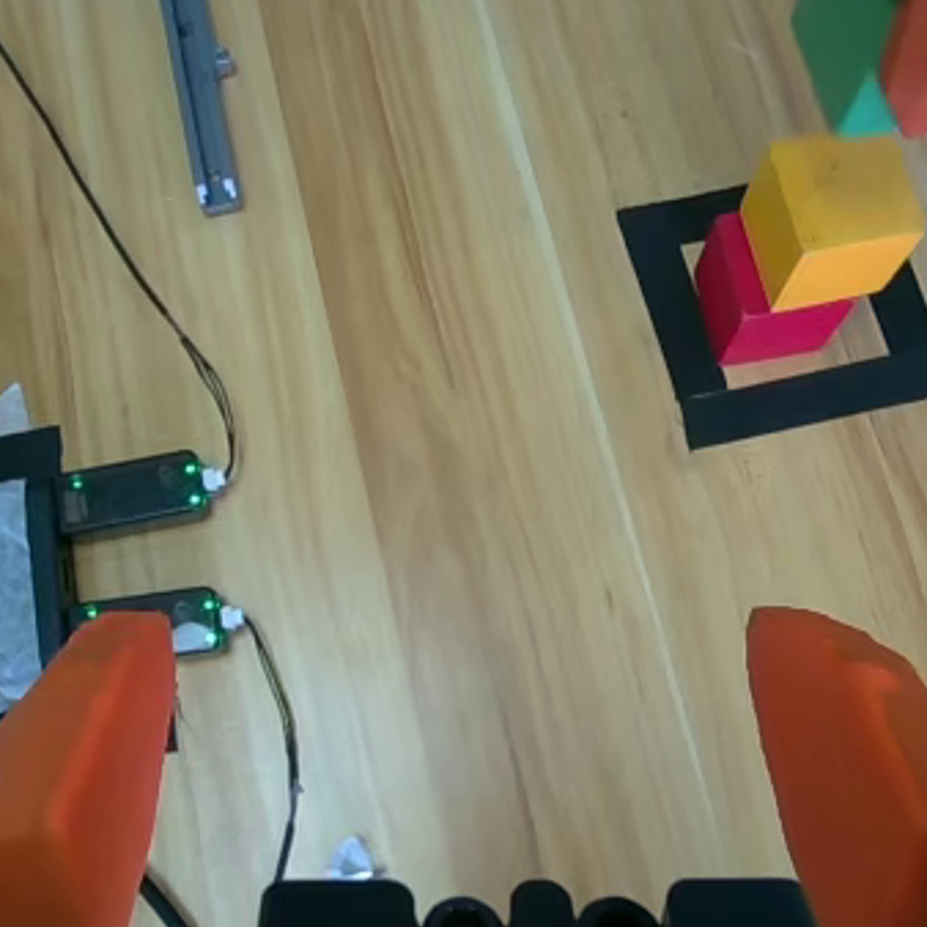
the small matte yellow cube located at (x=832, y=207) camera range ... 13 inches
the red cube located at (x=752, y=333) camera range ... 15 inches
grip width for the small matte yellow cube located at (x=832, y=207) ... 2 inches
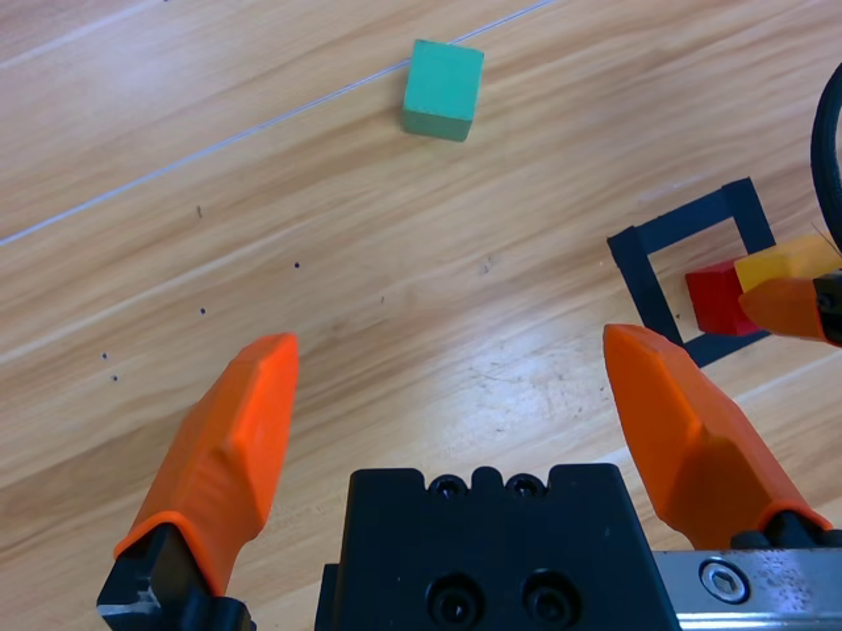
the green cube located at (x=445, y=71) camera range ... 11 inches
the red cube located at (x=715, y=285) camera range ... 12 inches
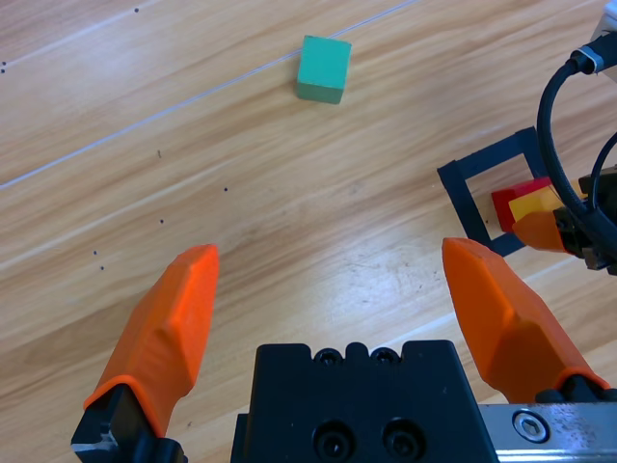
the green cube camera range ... 12 inches
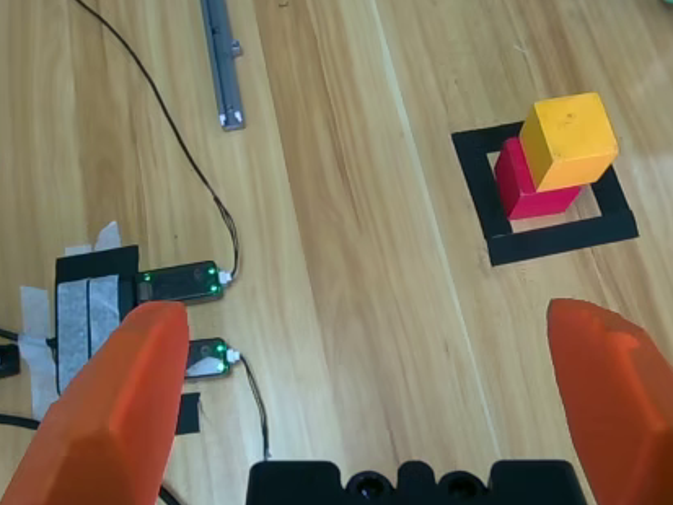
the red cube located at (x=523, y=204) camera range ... 16 inches
